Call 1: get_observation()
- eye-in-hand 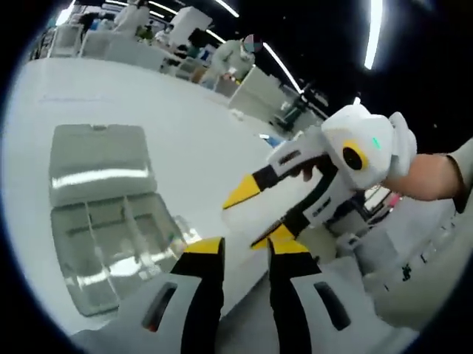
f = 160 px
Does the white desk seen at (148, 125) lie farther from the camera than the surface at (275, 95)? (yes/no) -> no
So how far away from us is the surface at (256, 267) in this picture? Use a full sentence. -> The estimated depth of the surface at (256, 267) from the camera is 251 millimetres.
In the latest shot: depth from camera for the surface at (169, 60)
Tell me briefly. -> The surface at (169, 60) sits 2109 millimetres from the camera.
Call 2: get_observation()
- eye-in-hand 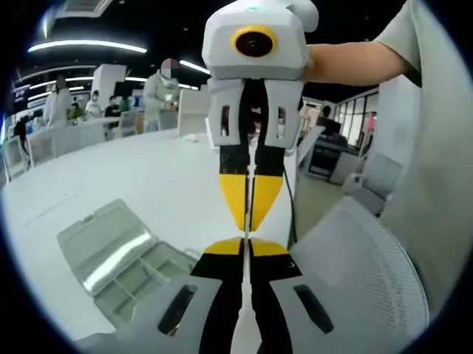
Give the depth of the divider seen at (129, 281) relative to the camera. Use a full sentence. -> The divider seen at (129, 281) appears at a camera distance of 134 millimetres.
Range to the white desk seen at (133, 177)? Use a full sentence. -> The white desk seen at (133, 177) appears at a camera distance of 449 millimetres.
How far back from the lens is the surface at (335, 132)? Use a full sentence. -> The camera sees the surface at (335, 132) at a depth of 2844 millimetres.
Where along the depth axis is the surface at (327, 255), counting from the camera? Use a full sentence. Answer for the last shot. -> The distance from the camera to the surface at (327, 255) comes out to 192 millimetres.
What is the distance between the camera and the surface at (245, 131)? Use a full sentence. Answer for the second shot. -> Along the camera's viewing axis, the surface at (245, 131) is 123 millimetres out.
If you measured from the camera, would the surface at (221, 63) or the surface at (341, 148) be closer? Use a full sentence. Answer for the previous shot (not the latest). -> Of the surface at (221, 63) and the surface at (341, 148), the shallower in depth is the surface at (341, 148).
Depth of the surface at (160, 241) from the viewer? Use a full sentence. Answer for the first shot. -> The camera sees the surface at (160, 241) at a depth of 184 millimetres.
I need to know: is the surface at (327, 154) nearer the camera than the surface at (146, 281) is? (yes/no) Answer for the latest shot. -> no
